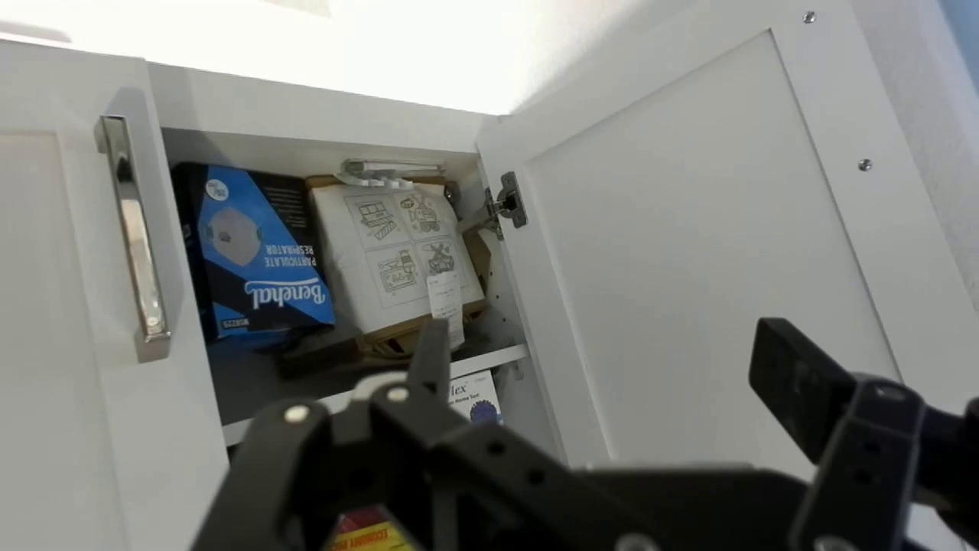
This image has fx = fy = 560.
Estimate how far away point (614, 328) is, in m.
0.58
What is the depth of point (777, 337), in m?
0.14
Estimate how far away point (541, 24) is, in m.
0.70
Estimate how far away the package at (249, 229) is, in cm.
56.3
